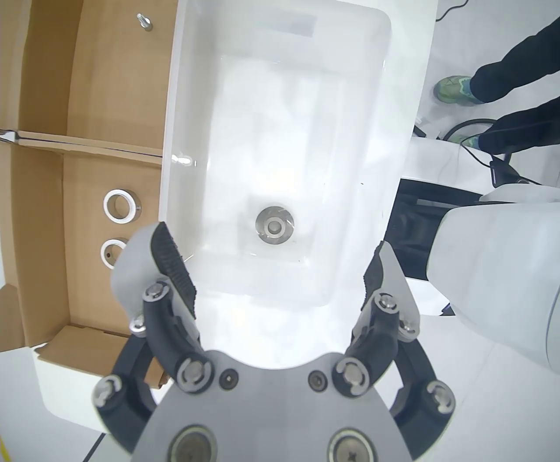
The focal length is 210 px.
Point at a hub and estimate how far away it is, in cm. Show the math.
Position in the image: (274, 225)
Endpoints: (257, 233), (292, 216)
Span in the image = √((292 − 257)² + (233 − 216)²) = 39 px
Actual span ≈ 5.5 cm
Depth = focal length × actual span ÷ span in the image = 210 × 5.5 ÷ 39 = 29.6 cm
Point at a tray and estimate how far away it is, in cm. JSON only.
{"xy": [171, 131], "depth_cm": 20.1}
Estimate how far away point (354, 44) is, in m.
0.212
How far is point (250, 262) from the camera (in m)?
0.314
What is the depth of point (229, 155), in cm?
28.9
